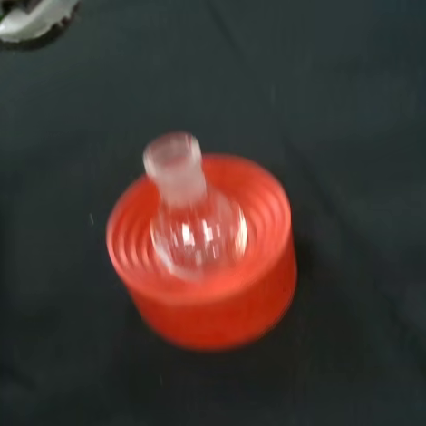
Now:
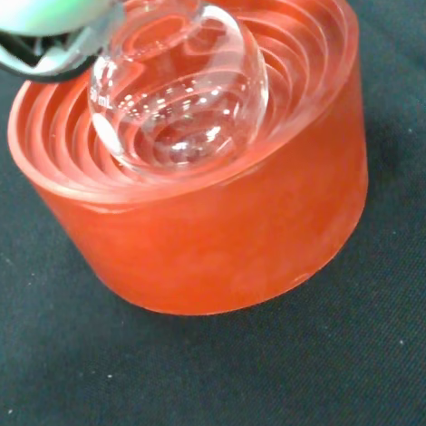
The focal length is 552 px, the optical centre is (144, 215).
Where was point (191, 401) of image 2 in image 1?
[204, 397]
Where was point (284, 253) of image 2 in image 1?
[253, 323]
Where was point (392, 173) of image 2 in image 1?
[311, 272]
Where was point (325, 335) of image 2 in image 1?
[273, 364]
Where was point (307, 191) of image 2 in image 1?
[266, 296]
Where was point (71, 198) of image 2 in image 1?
[150, 298]
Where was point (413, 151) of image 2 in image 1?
[323, 260]
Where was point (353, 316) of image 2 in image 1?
[286, 355]
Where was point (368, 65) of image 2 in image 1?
[303, 197]
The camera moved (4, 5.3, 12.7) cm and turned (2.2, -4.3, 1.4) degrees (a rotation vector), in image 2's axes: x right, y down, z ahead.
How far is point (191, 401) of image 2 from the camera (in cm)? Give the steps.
Same point in image 1: (204, 397)
Lens distortion: small
Corrected for the turn = (204, 397) rotated by (-2.2, 4.3, -1.4) degrees = (252, 421)
Parallax in x = 252 - 191 = 61 px
Pixels from centre = 252 - 144 = 108 px
Depth = (focal length * move right - pixels from centre * move ahead) / parallax = (552 * 4 - 108 * 12.7) / 61 = (2208 - 1371.6) / 61 = 836.4 / 61 = 13.7 cm
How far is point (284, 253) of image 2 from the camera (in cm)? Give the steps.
Same point in image 1: (253, 323)
Lens distortion: small
Corrected for the turn = (253, 323) rotated by (-2.2, 4.3, -1.4) degrees = (301, 344)
Parallax in y = 344 - 253 = 91 px
Pixels from centre = 344 - 215 = 129 px
Depth = (focal length * move down - pixels from centre * move ahead) / parallax = (552 * 5.3 - 129 * 12.7) / 91 = (2925.6 - 1638.3) / 91 = 1287.3 / 91 = 14.1 cm
